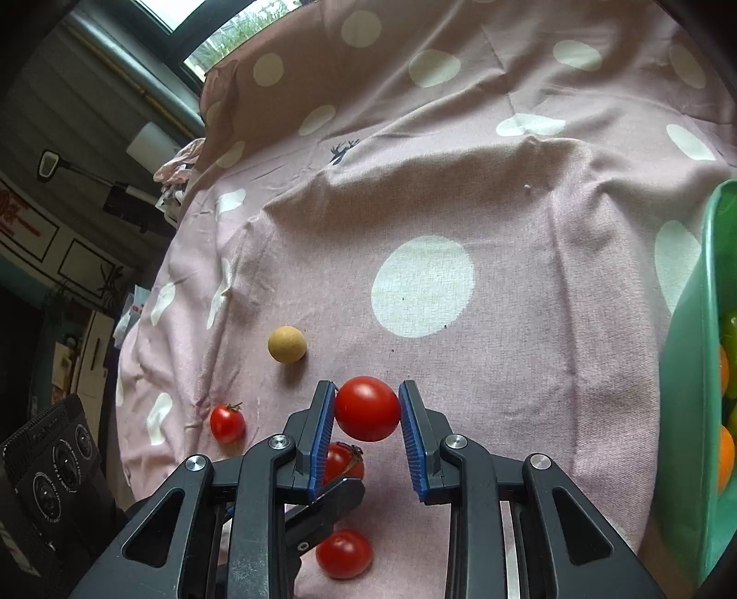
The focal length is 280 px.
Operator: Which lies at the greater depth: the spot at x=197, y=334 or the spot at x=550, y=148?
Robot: spot at x=197, y=334
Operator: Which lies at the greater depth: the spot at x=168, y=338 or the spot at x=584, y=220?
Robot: spot at x=168, y=338
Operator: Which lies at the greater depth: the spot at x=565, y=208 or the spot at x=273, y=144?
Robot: spot at x=273, y=144
